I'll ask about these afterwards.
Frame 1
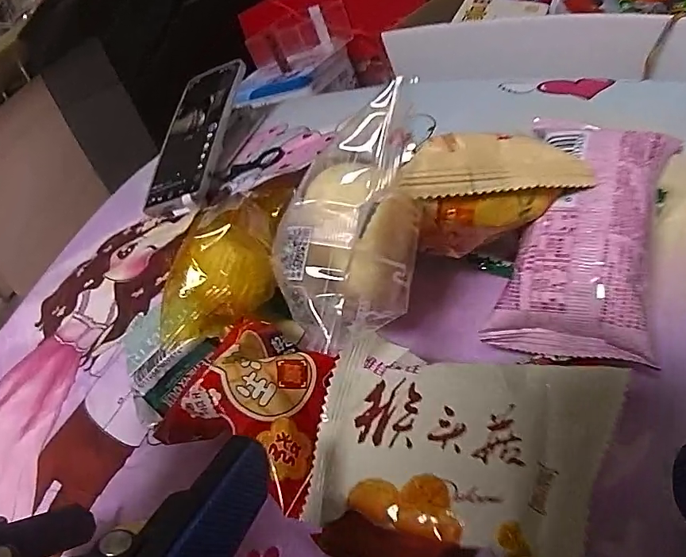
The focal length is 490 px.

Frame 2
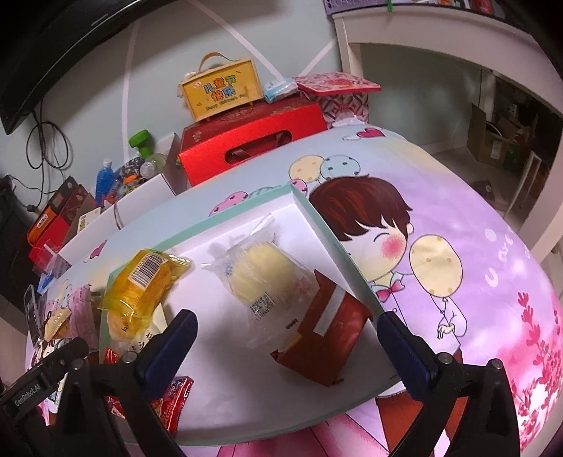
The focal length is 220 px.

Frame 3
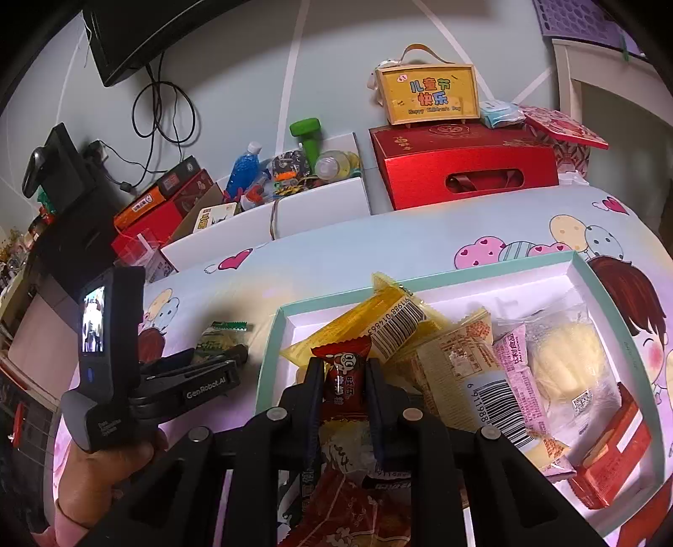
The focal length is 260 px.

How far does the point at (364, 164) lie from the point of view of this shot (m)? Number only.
0.586
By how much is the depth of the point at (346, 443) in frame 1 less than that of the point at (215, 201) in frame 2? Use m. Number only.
0.184
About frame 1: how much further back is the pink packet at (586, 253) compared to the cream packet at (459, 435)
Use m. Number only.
0.023
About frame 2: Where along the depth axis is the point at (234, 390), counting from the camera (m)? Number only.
0.149
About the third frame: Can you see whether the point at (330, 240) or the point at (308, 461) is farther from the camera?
point at (330, 240)
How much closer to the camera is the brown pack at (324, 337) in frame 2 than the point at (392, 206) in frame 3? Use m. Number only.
0.266
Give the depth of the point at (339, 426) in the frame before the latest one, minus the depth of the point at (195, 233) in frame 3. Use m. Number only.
-0.284
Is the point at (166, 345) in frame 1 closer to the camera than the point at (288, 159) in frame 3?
Yes
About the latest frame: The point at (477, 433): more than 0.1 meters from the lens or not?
No
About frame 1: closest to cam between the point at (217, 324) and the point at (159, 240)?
point at (217, 324)
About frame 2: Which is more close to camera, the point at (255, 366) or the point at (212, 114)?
point at (255, 366)
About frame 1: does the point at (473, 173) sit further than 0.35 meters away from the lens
No
